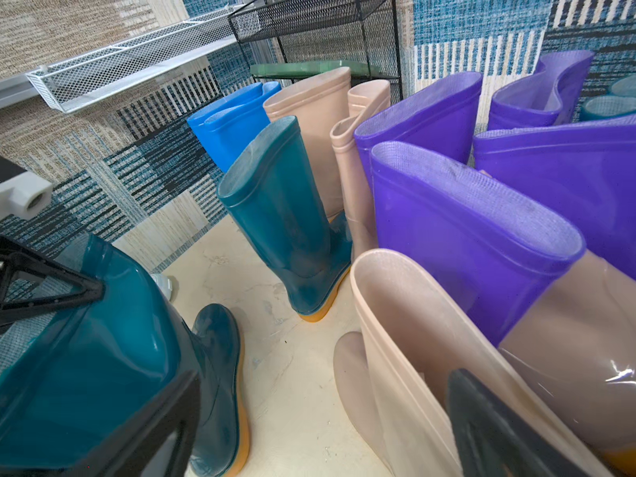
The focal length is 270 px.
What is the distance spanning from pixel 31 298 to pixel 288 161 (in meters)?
0.263

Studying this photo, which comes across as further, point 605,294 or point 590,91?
point 590,91

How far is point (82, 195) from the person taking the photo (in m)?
0.551

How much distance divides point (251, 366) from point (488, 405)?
420 millimetres

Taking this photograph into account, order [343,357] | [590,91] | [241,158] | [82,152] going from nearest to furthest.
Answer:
[241,158], [343,357], [590,91], [82,152]

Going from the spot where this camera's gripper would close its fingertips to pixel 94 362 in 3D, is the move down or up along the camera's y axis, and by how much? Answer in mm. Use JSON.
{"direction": "down", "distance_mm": 40}

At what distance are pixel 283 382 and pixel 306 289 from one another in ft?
0.434

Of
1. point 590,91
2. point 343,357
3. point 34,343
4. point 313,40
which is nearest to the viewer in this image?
point 34,343

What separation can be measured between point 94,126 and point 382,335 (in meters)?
0.672

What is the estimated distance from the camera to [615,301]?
8.68 inches

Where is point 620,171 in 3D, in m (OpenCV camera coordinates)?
(0.232, -0.048, 0.198)

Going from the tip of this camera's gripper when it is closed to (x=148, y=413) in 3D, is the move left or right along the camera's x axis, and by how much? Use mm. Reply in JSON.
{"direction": "left", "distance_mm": 49}

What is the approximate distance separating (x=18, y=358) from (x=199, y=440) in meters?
0.172

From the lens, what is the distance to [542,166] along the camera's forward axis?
0.225 m

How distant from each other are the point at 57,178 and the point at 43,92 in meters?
0.153

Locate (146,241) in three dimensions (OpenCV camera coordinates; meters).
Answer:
(-0.418, 0.008, 0.667)

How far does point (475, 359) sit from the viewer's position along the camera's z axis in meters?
0.130

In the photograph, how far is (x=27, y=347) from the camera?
20.2cm

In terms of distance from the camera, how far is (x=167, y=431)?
0.079 meters

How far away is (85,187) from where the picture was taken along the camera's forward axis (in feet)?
1.810

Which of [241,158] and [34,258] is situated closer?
[34,258]

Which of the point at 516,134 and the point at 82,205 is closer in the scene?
the point at 516,134

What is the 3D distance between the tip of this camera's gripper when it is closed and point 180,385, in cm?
4.8

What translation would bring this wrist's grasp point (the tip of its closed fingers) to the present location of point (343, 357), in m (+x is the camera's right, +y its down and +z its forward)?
(0.033, 0.103, 0.272)

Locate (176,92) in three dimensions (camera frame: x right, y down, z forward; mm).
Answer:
(-330, -319, 632)

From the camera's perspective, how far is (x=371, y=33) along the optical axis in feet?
1.847

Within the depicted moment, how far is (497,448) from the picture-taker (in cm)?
7.0
